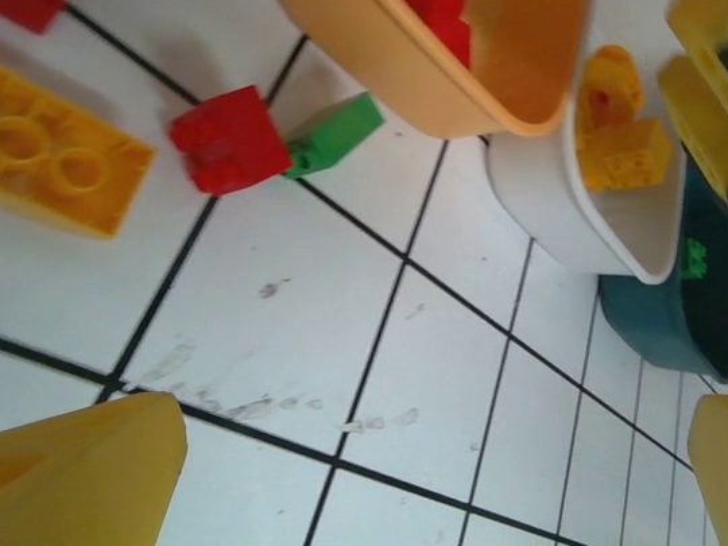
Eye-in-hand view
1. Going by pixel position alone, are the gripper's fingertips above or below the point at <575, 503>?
In the photo, the gripper's fingertips are above the point at <575, 503>.
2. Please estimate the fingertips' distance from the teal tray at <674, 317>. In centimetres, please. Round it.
The gap from the gripper tips to the teal tray at <674, 317> is around 33 centimetres.
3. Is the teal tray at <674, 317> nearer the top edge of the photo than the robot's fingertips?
Yes.
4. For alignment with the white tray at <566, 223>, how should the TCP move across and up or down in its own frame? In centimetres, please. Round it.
The sideways and vertical offset from the gripper's axis to the white tray at <566, 223> is 8 centimetres right and 7 centimetres down.
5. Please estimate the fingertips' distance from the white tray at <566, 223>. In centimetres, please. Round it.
The gap from the gripper tips to the white tray at <566, 223> is around 24 centimetres.
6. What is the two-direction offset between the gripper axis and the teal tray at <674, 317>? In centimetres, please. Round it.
The in-plane displacement from the gripper axis to the teal tray at <674, 317> amounts to 17 centimetres right and 15 centimetres down.
